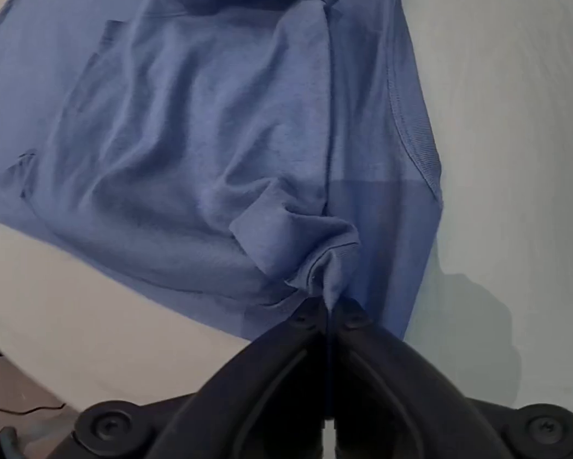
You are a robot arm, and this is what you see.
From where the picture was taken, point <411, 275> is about 5.3 inches away.
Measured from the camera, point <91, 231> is 6.8 inches away.
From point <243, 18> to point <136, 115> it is 3.7 inches.
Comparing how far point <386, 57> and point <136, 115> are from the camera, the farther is point <136, 115>.
